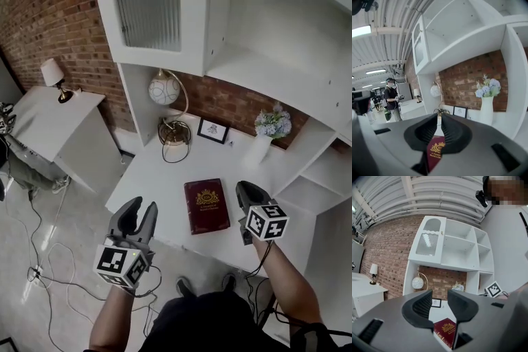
Q: I need the actual distance from pixel column 462, row 89 to pixel column 404, row 49, not the on-screen one. Reply in plain English.
A: The distance from pixel column 462, row 89 to pixel column 404, row 49 is 2.214 metres.
Q: I need the actual distance from pixel column 441, row 45 to pixel column 407, row 76, not the on-screen one. Reply in plain English.
A: The distance from pixel column 441, row 45 to pixel column 407, row 76 is 2.784 metres.
Q: I need the actual distance from pixel column 432, row 61 to pixel column 451, row 53, not the on-screen one. Reply in plain English.
A: The distance from pixel column 432, row 61 to pixel column 451, row 53 is 0.131 metres.
Q: Estimate depth: pixel column 462, row 89. Reply in plain English.
A: From the viewpoint of this photo, pixel column 462, row 89 is 0.536 metres away.
